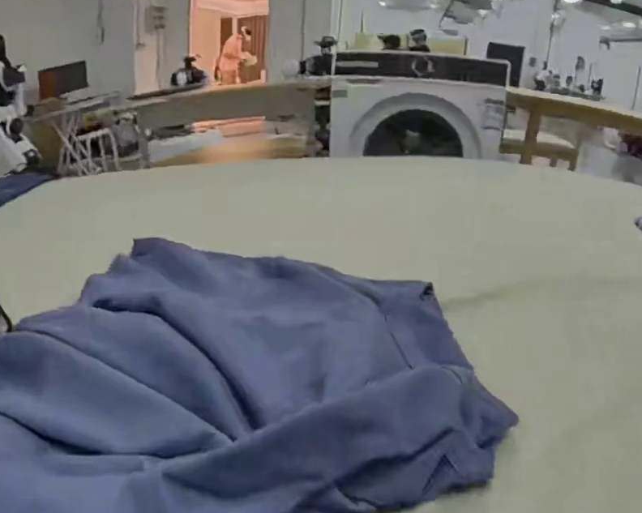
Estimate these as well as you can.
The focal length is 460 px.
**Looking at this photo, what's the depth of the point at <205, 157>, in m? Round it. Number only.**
2.07

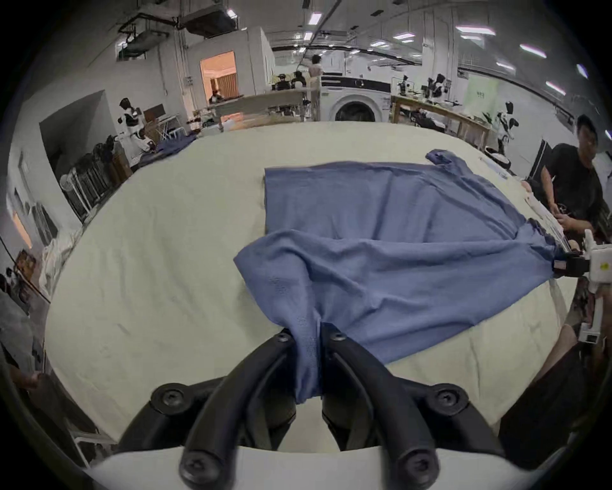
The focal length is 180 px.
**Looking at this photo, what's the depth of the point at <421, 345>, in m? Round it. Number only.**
0.12

